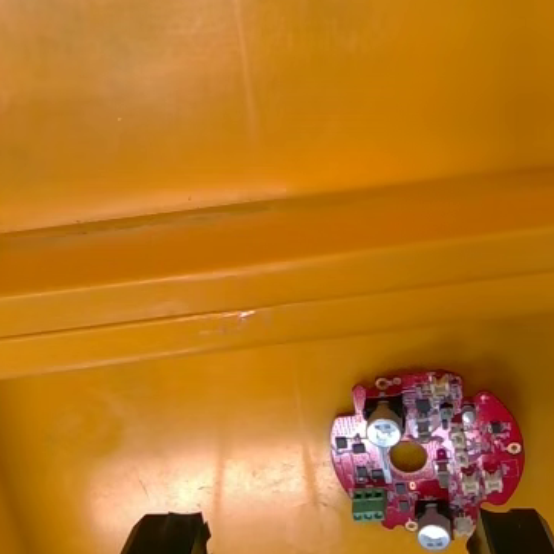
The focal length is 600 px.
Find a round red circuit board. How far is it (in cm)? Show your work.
Position in the image: (426, 452)
Opposite edges: (337, 418), (513, 489)
Span in pixels = √((513 - 337)² + (489 - 418)²) = 190 px
True span ≈ 9.1 cm
Distance = focal length × true span / span in pixels = 600 × 9.1 / 190 = 28.7 cm
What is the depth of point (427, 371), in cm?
27.8
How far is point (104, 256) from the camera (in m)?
0.220
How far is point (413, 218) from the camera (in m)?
0.219
